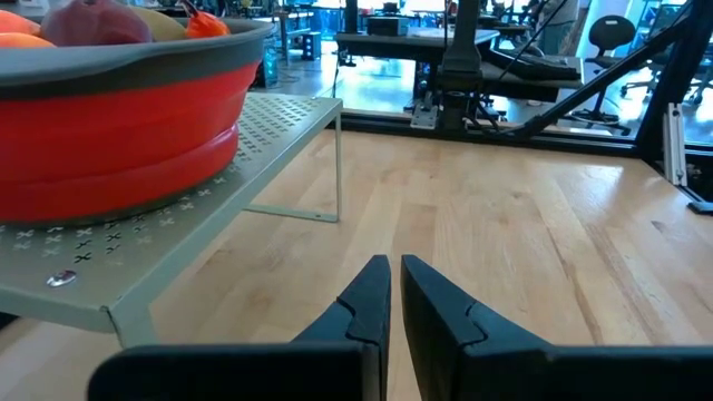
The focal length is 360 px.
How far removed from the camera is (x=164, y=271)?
0.150 m

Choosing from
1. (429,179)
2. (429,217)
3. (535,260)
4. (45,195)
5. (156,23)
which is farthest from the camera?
(429,179)

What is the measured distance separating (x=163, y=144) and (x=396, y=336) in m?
0.240

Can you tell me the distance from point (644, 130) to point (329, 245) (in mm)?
650

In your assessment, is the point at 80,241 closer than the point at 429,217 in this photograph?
Yes

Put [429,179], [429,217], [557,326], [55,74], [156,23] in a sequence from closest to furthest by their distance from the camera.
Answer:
[55,74] → [156,23] → [557,326] → [429,217] → [429,179]

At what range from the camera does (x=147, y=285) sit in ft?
0.465

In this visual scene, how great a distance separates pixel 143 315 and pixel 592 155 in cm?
79.0

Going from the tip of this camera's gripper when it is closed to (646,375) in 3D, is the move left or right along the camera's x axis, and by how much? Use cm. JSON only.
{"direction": "right", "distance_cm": 1.8}

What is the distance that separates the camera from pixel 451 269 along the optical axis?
0.390 m

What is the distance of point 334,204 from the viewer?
0.505 m

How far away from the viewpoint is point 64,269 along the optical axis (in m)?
0.143

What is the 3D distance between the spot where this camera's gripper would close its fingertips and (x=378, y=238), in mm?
329

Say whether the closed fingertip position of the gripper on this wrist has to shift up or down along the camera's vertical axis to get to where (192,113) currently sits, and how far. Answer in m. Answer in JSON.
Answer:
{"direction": "up", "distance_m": 0.059}

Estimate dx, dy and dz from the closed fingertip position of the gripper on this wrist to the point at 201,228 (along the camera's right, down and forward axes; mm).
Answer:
(-86, -7, 63)

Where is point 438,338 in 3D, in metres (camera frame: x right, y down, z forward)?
(0.015, 0.026, 0.070)

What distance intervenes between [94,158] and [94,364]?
22.7cm

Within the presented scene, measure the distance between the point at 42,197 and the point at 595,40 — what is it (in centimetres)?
435.6

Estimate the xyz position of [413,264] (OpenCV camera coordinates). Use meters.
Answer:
(0.015, 0.016, 0.097)

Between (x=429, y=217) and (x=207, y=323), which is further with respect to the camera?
(x=429, y=217)

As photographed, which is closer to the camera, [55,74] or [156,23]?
[55,74]

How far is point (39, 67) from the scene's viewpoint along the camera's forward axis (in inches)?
3.80

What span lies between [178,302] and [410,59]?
107.6cm

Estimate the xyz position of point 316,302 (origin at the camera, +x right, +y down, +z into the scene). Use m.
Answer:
(-0.040, 0.094, 0.344)

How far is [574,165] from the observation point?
65.2 centimetres

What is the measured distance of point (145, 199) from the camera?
0.167 metres

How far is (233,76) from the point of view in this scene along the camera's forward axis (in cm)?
16.8
